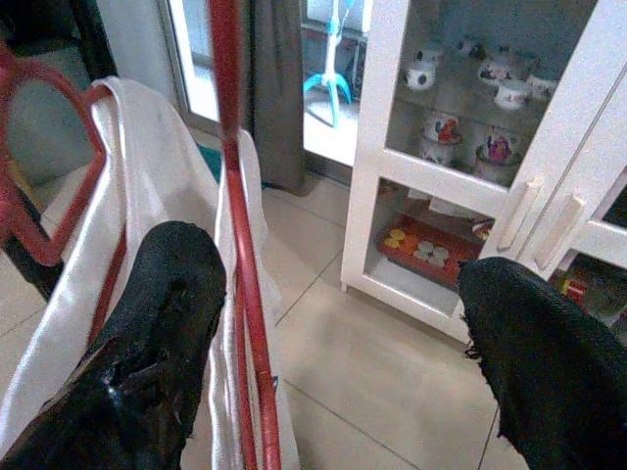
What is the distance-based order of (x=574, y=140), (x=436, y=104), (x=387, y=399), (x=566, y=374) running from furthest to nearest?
(x=387, y=399)
(x=436, y=104)
(x=574, y=140)
(x=566, y=374)

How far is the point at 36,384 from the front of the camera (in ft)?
0.52

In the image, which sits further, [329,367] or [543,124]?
[329,367]

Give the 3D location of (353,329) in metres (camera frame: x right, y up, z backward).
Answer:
(0.104, -0.253, -1.020)

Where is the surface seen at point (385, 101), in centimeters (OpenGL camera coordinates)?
(12.8, 22.8, -69.8)

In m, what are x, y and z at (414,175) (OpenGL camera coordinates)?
(0.194, 0.105, -0.755)

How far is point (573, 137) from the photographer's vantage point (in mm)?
556

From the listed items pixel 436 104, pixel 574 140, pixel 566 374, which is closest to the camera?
pixel 566 374

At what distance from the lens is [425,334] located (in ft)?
3.29

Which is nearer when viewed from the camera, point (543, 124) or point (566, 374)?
point (566, 374)

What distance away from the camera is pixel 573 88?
1.716 feet

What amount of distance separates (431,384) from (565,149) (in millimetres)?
594

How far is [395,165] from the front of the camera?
76.5cm

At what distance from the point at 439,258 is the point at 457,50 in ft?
1.71

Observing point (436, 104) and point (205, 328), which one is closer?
point (205, 328)

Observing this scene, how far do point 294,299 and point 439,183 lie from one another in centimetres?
52.4

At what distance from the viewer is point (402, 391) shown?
2.984ft

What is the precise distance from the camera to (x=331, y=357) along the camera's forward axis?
0.96 meters

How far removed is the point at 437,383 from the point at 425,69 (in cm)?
68.1

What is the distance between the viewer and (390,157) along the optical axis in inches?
29.85

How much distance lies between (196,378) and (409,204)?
32.93 inches

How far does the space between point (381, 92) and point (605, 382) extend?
2.254ft

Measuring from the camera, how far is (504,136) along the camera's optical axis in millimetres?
764
